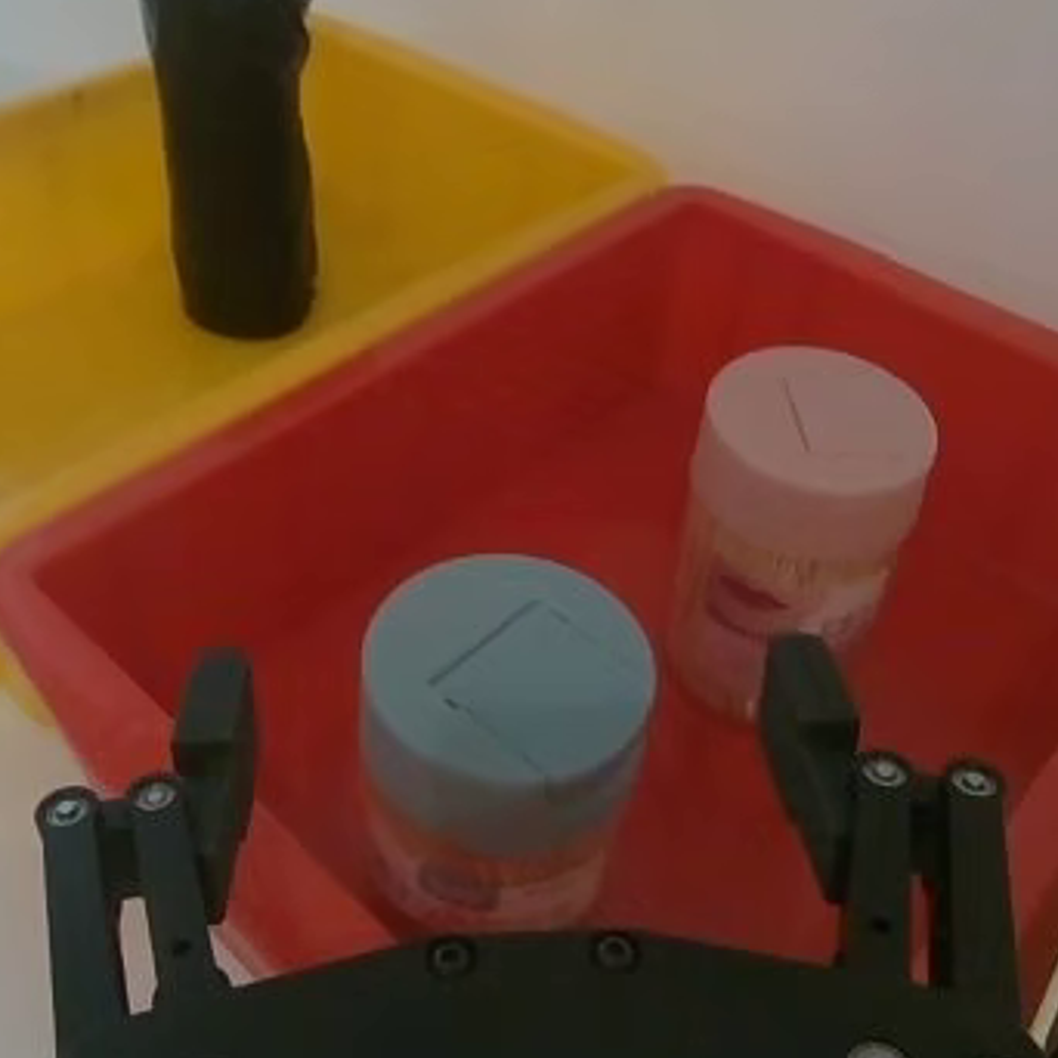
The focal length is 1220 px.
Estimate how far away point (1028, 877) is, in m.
0.18
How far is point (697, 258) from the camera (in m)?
0.35
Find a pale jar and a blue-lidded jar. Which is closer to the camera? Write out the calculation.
Pale jar: at (796, 496), depth ~ 23.7 cm
Blue-lidded jar: at (508, 682), depth ~ 19.2 cm
Compare the depths: 19.2 < 23.7
Answer: blue-lidded jar
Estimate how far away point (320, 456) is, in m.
0.28
